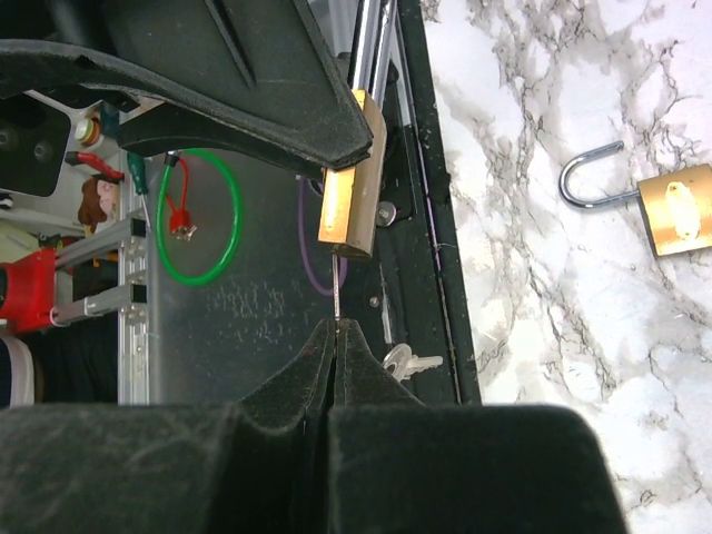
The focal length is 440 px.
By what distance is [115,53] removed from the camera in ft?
0.406

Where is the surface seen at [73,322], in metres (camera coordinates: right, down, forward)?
(-0.566, 0.105, 0.859)

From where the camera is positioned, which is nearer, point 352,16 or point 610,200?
point 610,200

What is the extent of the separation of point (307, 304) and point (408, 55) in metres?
0.328

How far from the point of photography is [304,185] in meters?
0.575

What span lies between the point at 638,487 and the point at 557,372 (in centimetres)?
10.6

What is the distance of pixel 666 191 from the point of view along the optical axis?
0.354m

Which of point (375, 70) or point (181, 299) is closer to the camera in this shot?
point (375, 70)

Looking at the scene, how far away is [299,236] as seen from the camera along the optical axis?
0.568 metres

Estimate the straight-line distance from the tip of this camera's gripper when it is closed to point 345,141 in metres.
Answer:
0.062

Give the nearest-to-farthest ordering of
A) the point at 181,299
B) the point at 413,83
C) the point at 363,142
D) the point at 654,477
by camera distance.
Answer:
1. the point at 363,142
2. the point at 654,477
3. the point at 413,83
4. the point at 181,299

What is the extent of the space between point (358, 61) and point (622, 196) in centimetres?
33.9

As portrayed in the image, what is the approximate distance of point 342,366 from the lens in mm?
98

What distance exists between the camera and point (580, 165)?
406 mm

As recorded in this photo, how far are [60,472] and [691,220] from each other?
0.427 m

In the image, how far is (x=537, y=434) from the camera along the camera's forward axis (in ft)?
0.106

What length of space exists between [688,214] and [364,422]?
0.412 metres

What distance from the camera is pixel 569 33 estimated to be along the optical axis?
42.6cm

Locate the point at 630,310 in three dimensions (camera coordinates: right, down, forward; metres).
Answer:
(0.232, 0.036, 0.370)

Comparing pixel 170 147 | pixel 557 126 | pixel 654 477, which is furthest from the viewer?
pixel 557 126

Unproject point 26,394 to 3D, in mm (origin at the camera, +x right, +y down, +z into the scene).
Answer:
(-634, 238, 822)

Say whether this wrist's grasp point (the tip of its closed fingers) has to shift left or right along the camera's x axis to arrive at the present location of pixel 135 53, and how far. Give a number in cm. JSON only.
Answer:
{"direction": "left", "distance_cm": 5.8}

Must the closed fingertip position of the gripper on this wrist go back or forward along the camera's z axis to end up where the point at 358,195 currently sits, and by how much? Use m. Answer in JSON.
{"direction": "back", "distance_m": 0.024}

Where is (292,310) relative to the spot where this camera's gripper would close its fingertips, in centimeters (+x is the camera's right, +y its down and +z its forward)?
(-8.0, 3.4, 41.2)

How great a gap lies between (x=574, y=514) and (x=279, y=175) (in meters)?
0.603

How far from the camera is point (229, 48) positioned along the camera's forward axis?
0.120 m

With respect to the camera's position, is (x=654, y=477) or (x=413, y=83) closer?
(x=654, y=477)
